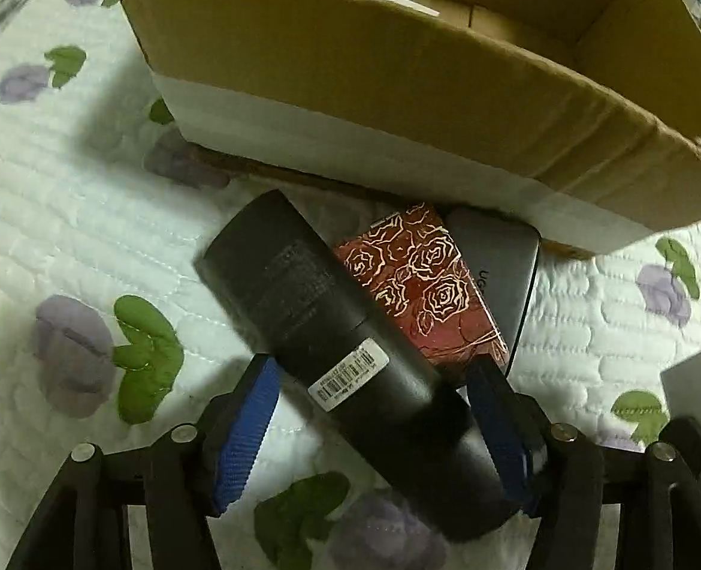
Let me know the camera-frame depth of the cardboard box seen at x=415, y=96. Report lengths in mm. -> 83 mm
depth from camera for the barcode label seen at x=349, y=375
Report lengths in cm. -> 11.2 cm
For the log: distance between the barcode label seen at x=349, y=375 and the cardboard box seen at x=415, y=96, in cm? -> 8.2 cm
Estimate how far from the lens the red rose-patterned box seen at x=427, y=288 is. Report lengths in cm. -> 11.9 cm
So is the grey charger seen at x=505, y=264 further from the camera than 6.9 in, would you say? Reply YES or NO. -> NO
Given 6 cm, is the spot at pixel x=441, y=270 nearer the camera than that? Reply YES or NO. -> NO
